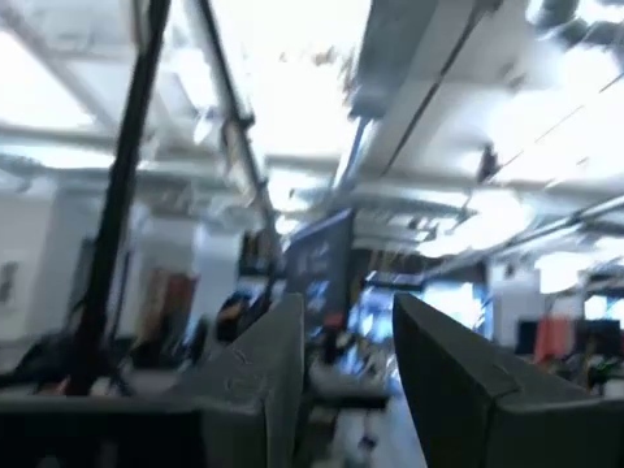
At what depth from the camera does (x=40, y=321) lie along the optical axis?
142.85 inches

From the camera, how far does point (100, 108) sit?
3.18 metres

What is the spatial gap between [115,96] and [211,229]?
160.4 centimetres

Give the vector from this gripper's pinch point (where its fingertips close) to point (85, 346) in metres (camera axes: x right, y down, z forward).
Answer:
(-0.396, 0.172, 0.606)

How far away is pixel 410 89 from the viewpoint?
2.67 meters

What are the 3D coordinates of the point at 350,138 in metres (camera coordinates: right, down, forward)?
(0.292, -0.724, 3.220)

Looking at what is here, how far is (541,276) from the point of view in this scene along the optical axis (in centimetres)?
437.3

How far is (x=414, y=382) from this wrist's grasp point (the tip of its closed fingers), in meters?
0.03

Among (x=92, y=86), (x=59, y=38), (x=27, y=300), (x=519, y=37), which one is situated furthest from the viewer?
(x=27, y=300)

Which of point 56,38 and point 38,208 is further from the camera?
point 38,208

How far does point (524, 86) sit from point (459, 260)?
234.2 cm

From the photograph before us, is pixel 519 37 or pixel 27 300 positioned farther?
pixel 27 300

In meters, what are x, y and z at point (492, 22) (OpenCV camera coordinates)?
(0.920, -1.078, 2.148)

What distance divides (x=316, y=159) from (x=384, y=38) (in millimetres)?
1540

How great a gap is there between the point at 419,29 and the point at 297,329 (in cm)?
224.4

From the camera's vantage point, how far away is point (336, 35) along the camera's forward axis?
2349 millimetres

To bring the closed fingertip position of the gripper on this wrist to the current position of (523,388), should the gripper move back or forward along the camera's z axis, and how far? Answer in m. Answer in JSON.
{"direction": "back", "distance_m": 0.049}

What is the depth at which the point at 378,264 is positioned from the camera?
4399mm

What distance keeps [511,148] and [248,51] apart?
203.3 cm

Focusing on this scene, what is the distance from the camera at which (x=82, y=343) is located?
0.71m

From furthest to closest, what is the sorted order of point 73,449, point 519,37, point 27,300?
point 27,300, point 519,37, point 73,449

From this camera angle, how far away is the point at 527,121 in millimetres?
2839

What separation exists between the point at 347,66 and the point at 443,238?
8.523 ft

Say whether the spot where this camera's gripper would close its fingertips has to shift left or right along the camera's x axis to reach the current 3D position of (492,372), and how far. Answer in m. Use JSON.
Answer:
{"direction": "right", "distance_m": 0.017}

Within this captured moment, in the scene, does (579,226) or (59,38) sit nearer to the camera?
(59,38)

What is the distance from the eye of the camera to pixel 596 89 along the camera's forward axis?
8.195ft

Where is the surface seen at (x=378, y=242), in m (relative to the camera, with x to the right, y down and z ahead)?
(0.707, 0.091, 4.469)
